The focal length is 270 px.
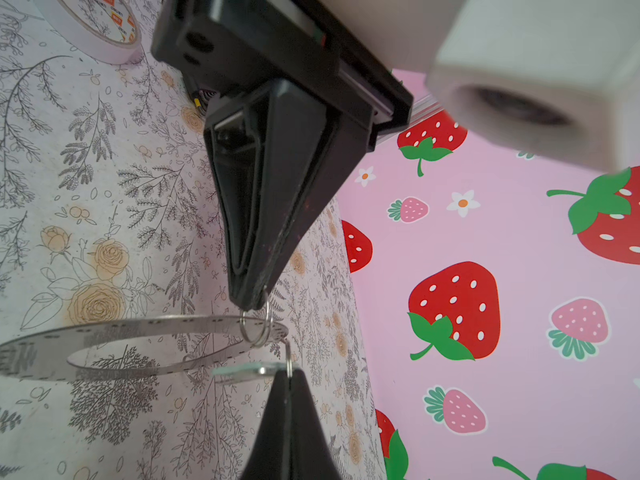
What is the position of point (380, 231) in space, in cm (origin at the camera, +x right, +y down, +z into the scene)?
(15.3, -2.3, 73.1)

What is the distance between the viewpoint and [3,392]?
0.450ft

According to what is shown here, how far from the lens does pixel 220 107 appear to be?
110 mm

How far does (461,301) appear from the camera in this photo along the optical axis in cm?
59.1

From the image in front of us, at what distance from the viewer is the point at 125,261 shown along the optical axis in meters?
0.218

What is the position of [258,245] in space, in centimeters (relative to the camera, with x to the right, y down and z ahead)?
(-2.3, 0.2, 9.9)

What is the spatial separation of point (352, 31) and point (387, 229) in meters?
0.653

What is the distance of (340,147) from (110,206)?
0.754 feet

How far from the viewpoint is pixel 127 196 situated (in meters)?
0.237

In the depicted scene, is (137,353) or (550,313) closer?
(137,353)

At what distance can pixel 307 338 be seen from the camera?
1.414 ft

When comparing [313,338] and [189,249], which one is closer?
[189,249]

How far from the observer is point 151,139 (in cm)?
28.2

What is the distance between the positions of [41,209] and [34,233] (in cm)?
1.9

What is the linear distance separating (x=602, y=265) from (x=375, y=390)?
1.483 feet

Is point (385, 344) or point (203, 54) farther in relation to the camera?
point (385, 344)

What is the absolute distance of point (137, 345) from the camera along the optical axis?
0.683ft
